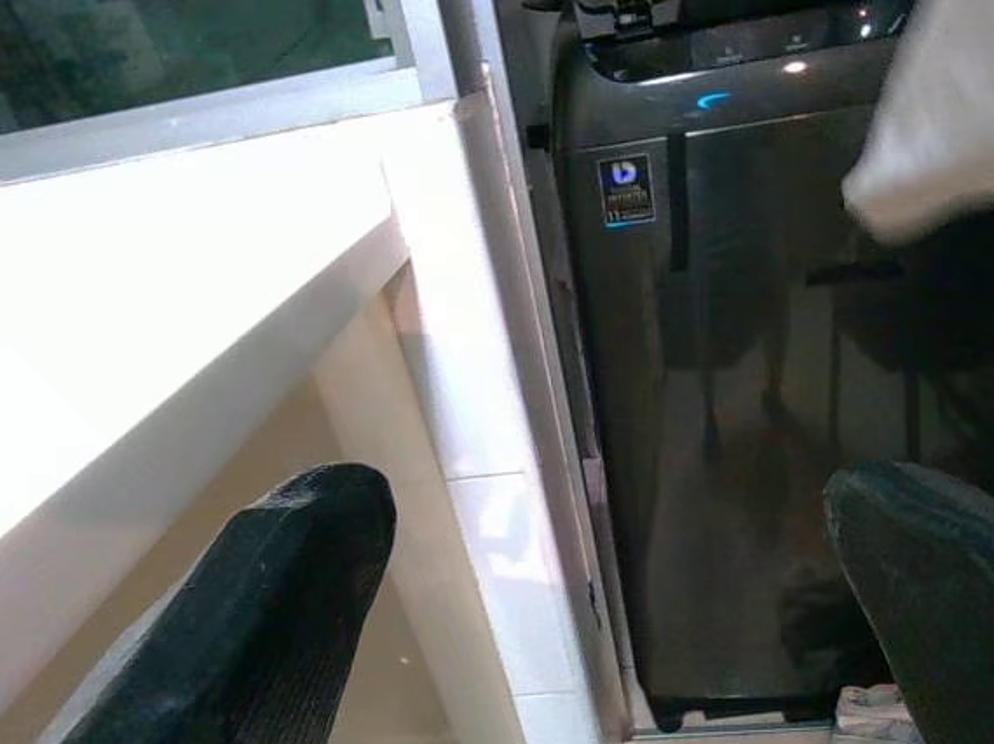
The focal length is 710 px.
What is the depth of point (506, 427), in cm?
57.6
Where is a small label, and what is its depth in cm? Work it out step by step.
Position in the image: (625, 178)
Opposite edges: (623, 159), (631, 224)
Apparent size = sqrt((631 - 623)^2 + (224 - 159)^2) = 65 px
True size: about 5.8 cm
Distance from the camera = focal length * true size / apparent size = 710 * 5.8 / 65 = 63.4 cm
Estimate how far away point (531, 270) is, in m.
0.637
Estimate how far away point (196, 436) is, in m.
0.267
